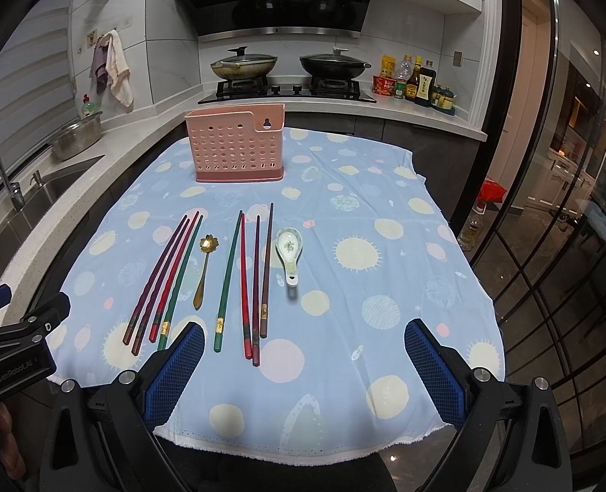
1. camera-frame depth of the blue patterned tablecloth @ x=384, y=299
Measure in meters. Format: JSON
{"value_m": 0.286}
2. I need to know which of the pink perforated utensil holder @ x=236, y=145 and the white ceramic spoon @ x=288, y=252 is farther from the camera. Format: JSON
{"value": "pink perforated utensil holder"}
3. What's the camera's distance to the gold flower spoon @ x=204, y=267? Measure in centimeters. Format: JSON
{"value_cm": 31.4}
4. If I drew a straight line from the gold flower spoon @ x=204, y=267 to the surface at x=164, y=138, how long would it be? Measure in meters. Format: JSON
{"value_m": 0.639}
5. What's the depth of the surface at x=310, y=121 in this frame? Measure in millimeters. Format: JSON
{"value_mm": 867}
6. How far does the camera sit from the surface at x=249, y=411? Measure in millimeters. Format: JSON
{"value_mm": 188}
